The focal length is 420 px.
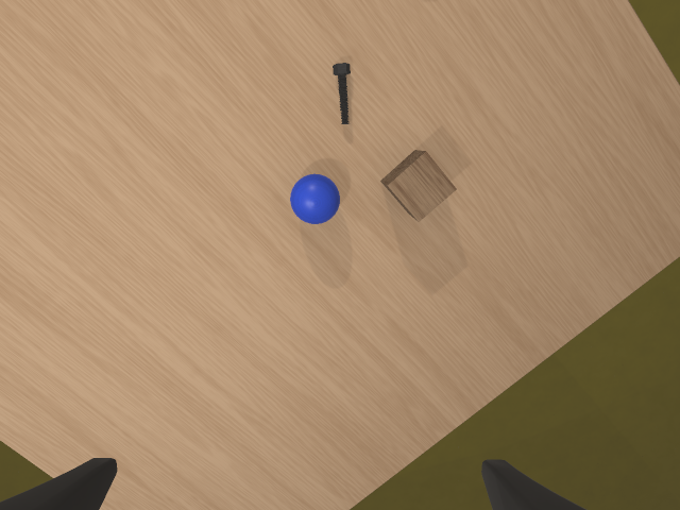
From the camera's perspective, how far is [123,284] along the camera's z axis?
399 millimetres

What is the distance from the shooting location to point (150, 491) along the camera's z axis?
46.1cm

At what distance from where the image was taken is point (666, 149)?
1.282ft

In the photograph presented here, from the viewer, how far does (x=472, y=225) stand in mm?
401

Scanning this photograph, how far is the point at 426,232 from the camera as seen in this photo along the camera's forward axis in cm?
40.0

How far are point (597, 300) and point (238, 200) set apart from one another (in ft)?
1.202

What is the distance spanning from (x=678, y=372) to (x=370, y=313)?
150.6cm

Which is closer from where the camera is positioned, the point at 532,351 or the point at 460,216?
the point at 460,216

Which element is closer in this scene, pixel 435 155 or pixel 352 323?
pixel 435 155

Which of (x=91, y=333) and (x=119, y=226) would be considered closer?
(x=119, y=226)

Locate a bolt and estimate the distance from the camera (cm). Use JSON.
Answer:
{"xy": [342, 86], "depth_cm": 35.4}

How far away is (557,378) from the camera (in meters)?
1.388

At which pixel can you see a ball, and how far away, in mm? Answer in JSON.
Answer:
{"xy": [315, 199], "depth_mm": 344}

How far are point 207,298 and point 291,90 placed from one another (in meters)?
0.205

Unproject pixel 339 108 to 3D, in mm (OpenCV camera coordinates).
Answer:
(0, -126, 367)

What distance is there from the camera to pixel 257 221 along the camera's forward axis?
38.9 cm

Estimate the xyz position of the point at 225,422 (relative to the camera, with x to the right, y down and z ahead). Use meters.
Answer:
(-0.119, 0.175, 0.443)

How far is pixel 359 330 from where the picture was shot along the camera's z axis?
424 mm

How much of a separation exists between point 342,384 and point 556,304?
0.231 metres

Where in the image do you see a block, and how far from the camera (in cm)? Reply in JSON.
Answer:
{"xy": [419, 184], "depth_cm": 34.7}
